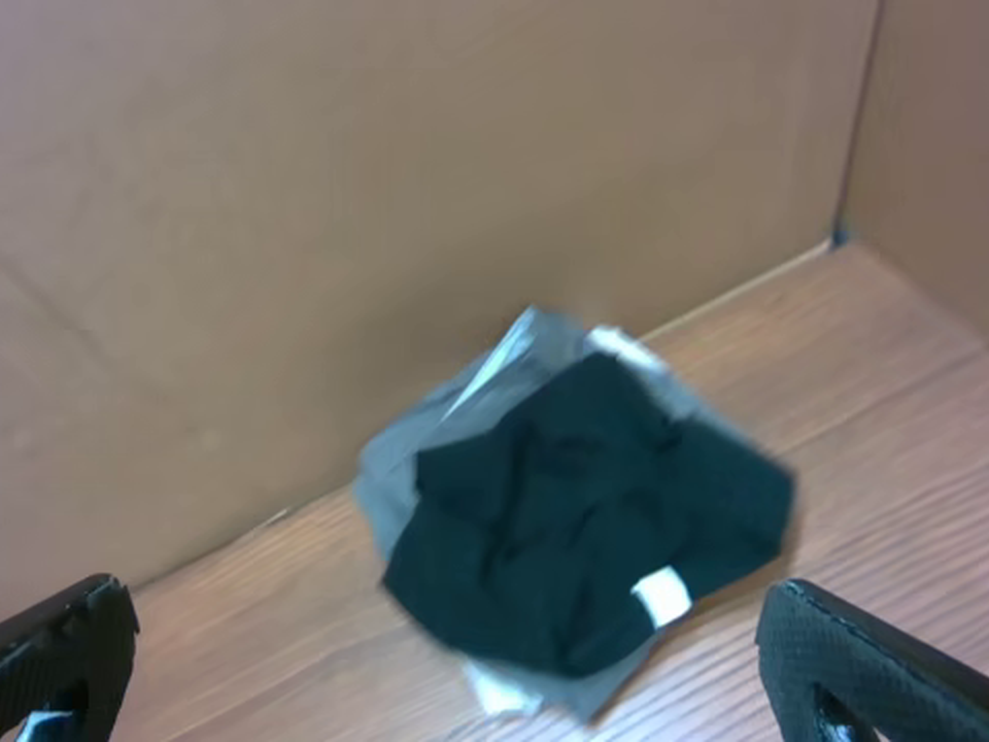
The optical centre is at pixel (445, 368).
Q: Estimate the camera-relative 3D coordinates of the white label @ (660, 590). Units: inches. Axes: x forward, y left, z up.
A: (19.1, -6.1, -6.4)
